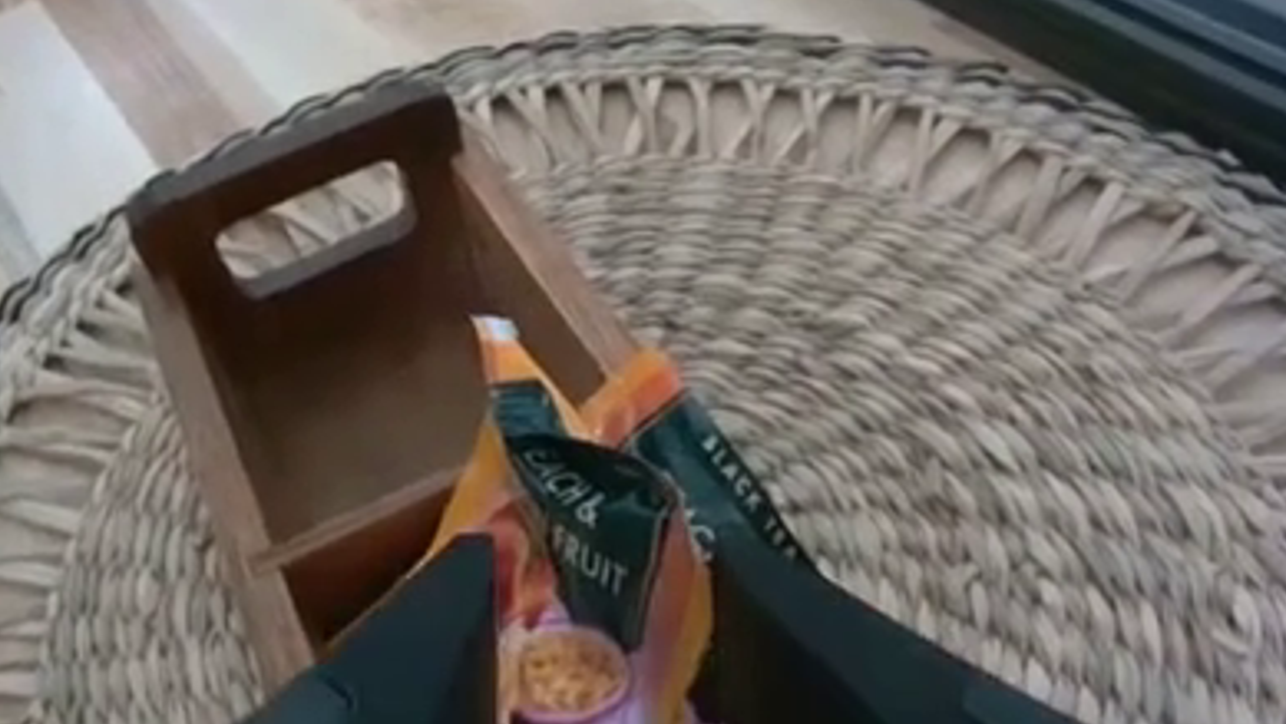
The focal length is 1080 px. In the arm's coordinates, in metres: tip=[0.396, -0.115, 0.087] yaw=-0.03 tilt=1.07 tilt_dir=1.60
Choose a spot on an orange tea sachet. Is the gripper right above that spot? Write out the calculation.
Orange tea sachet: at (576, 580)
Spot straight below the gripper: (611, 642)
Gap right in the image ~ -0.003 m
Gap up in the image ~ 0.008 m
Image right, in the arm's axes = (cos(yaw), sin(yaw)) = (cos(-0.03), sin(-0.03)) = (1.000, -0.030)
Image up, in the arm's axes = (-sin(yaw), cos(yaw)) = (0.030, 1.000)
Move = gap right * image right + gap up * image up = -0.003 * (1.000, -0.030) + 0.008 * (0.030, 1.000) = (-0.003, 0.008) m
New position = tip + move = (0.396, -0.115) + (-0.003, 0.008) = (0.393, -0.107) m
Length of the move = sqrt((-0.003)**2 + 0.008**2) = 0.009 m
Lined up (within 0.02 m)? 0.009 < 0.02, so yes
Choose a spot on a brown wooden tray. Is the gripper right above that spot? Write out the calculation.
Brown wooden tray: at (309, 365)
Spot straight below the gripper: (611, 642)
Gap right in the image ~ -0.064 m
Gap up in the image ~ 0.107 m
Image right, in the arm's axes = (cos(yaw), sin(yaw)) = (cos(-0.03), sin(-0.03)) = (1.000, -0.030)
Image up, in the arm's axes = (-sin(yaw), cos(yaw)) = (0.030, 1.000)
Move = gap right * image right + gap up * image up = -0.064 * (1.000, -0.030) + 0.107 * (0.030, 1.000) = (-0.061, 0.109) m
New position = tip + move = (0.396, -0.115) + (-0.061, 0.109) = (0.335, -0.006) m
Length of the move = sqrt((-0.061)**2 + 0.109**2) = 0.125 m
Lined up (within 0.02 m)? 0.125 >= 0.02, so no
